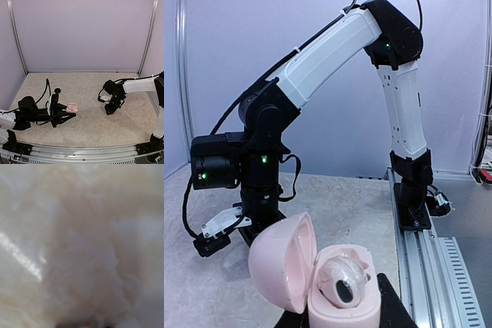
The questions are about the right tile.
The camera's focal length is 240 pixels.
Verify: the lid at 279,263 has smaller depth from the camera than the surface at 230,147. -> yes
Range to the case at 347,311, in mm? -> 60mm.
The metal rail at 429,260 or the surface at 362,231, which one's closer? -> It looks like the metal rail at 429,260 is nearer.
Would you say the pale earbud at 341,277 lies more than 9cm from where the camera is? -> no
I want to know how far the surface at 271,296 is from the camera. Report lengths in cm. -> Depth: 6.3cm.
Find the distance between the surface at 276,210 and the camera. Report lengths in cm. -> About 35.2cm.
